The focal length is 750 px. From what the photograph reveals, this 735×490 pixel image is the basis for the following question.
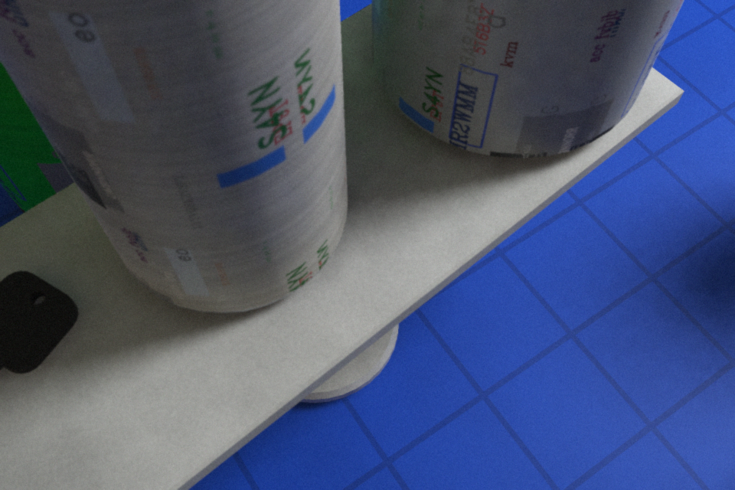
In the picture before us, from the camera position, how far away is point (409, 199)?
219 millimetres

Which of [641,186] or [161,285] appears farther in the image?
[641,186]

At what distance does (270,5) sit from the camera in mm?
118

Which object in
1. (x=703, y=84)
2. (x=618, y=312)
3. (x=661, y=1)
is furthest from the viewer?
(x=703, y=84)

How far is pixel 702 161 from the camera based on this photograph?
342 millimetres

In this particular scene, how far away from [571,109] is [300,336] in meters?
0.09

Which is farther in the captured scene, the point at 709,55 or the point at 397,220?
the point at 709,55

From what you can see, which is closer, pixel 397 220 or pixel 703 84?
pixel 397 220

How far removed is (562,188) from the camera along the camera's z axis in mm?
224

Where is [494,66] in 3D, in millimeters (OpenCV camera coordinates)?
(32, -45, 188)

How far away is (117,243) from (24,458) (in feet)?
0.19

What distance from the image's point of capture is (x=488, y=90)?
0.20 metres

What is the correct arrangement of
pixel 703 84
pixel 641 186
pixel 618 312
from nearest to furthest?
1. pixel 618 312
2. pixel 641 186
3. pixel 703 84

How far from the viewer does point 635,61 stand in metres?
0.20

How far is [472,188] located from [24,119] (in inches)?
5.24

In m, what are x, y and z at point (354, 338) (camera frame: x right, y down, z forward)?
(-0.004, 0.025, 0.198)

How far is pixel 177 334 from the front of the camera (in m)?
0.20

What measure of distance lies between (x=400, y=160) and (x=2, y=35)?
0.13 metres

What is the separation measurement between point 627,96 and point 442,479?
14.9 cm

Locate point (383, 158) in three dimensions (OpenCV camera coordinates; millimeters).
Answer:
(5, -26, 226)

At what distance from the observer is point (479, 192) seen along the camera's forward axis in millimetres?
220

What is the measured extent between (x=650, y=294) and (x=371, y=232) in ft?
0.50

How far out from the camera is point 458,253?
0.21 m
